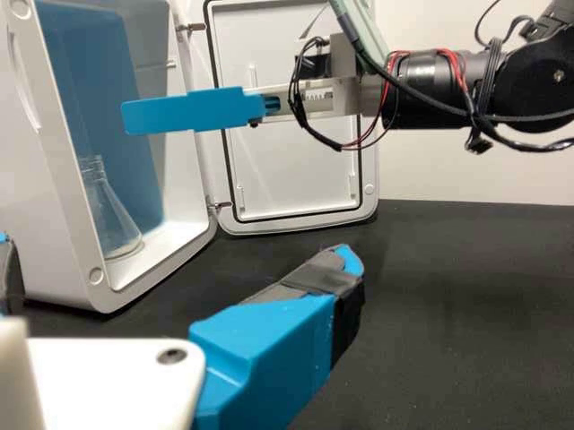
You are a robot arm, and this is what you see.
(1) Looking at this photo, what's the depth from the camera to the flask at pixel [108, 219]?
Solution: 566mm
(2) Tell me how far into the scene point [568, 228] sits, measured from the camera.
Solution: 578mm
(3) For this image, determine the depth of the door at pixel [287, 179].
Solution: 639mm
